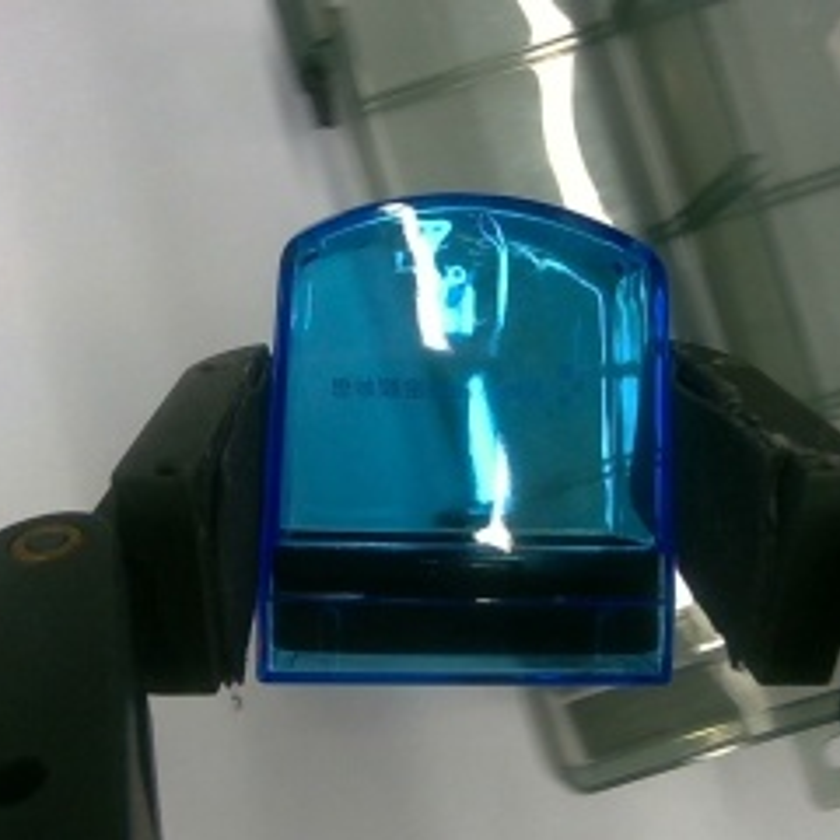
Width-wise, the small blue plastic case comes in at five centimetres.
